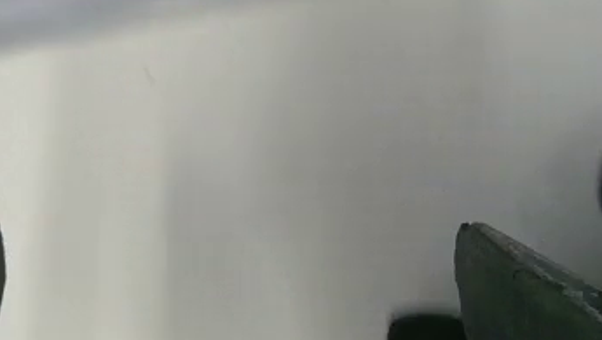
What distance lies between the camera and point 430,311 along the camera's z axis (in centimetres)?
17.3

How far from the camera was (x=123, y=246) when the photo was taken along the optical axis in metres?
0.205

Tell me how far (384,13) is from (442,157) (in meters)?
0.040

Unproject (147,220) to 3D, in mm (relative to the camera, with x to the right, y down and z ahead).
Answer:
(-42, 14, 204)

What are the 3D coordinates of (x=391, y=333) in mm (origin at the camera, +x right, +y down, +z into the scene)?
(20, 37, 175)

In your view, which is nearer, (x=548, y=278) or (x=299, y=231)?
(x=548, y=278)

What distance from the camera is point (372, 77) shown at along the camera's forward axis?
18.7cm

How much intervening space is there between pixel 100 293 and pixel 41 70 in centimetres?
7.2

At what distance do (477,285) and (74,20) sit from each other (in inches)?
5.91

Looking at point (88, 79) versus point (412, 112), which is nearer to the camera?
point (412, 112)

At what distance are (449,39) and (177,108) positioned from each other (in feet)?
0.247

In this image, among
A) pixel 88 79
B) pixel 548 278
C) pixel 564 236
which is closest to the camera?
pixel 548 278

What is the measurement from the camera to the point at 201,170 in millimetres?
200

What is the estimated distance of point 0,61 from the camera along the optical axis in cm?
23.3

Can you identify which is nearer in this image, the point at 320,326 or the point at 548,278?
the point at 548,278

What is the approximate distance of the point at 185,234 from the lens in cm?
19.9

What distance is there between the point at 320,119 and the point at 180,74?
4.4 cm

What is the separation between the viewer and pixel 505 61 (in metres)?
0.176

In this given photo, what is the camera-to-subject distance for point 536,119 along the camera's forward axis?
0.172 meters

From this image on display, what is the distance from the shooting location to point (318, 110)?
0.191 metres

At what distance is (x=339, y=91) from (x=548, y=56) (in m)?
0.050

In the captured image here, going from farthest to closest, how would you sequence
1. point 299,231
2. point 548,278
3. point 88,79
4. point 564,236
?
point 88,79 → point 299,231 → point 564,236 → point 548,278

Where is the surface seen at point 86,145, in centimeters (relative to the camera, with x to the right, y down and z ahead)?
(-6.3, -0.7, 21.5)
